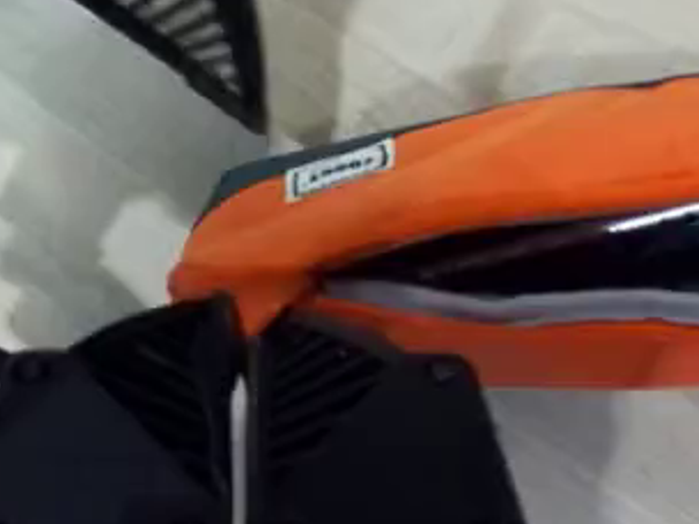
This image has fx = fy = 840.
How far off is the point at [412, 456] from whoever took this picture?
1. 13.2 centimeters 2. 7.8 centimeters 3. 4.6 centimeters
1
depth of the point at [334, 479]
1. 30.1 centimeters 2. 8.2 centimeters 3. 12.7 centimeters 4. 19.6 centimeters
3
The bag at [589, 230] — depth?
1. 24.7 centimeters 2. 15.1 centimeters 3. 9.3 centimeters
1
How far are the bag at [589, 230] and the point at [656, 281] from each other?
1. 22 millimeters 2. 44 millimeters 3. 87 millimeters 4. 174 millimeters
1
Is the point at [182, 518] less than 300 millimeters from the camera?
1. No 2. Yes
2
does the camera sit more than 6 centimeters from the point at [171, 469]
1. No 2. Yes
2
